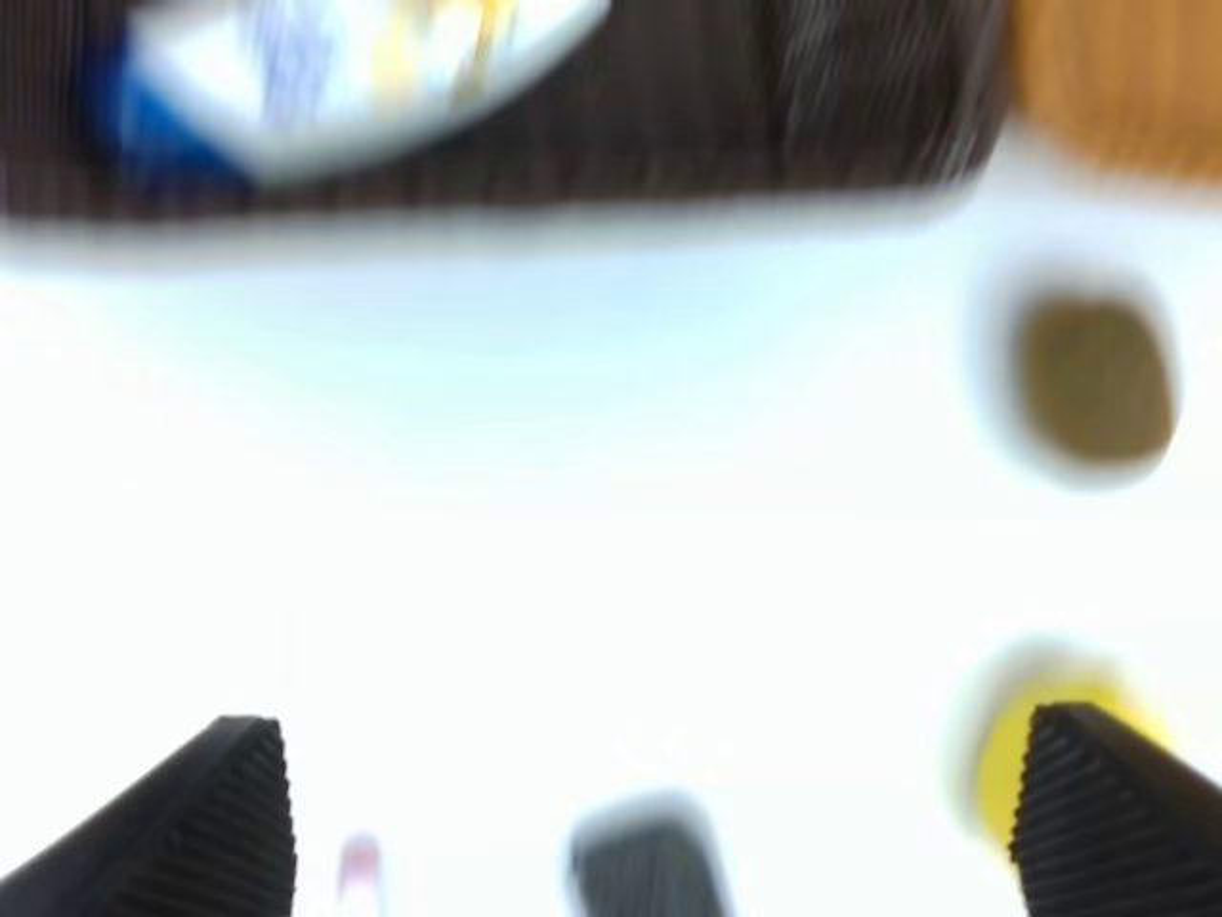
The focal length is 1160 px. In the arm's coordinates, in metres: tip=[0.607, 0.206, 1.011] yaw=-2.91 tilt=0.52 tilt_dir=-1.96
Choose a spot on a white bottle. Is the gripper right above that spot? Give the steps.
White bottle: pixel (344, 58)
Where the gripper would land: (371, 564)
Gap right in the picture ≈ -0.009 m
Gap up in the picture ≈ 0.152 m
Picture right, in the arm's axes = (cos(yaw), sin(yaw)) = (cos(-2.91), sin(-2.91)) = (-0.973, -0.230)
Picture up, in the arm's axes = (-sin(yaw), cos(yaw)) = (0.230, -0.973)
Move = gap right * picture right + gap up * picture up = -0.009 * (-0.973, -0.230) + 0.152 * (0.230, -0.973) = (0.044, -0.146) m
Target = tip + move = (0.607, 0.206) + (0.044, -0.146) = (0.651, 0.060) m
Distance to move = sqrt(0.044^2 + (-0.146)^2) = 0.152 m
Lined up (within 0.02 m)? 0.152 >= 0.02, so no
